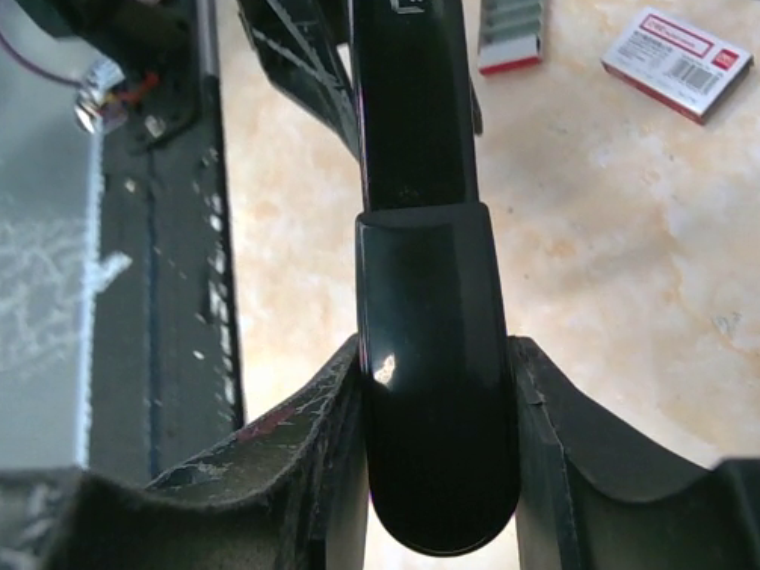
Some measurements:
Determine whether the small white-and-red box at (x=667, y=58) is wider than 100 millimetres.
A) Yes B) No
B
What depth does the camera see the small white-and-red box at (x=667, y=58) at?
A) 3506 millimetres B) 735 millimetres C) 1606 millimetres D) 337 millimetres
D
